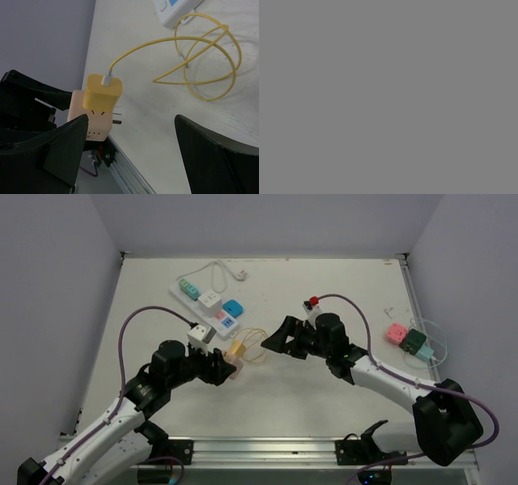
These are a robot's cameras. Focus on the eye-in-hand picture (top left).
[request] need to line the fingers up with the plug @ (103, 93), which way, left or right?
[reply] left
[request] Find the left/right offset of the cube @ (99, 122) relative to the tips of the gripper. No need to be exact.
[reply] 41 mm left
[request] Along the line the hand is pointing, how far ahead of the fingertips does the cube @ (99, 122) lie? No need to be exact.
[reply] approx. 27 mm
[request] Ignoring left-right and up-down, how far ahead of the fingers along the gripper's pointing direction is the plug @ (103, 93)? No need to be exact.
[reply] approx. 40 mm
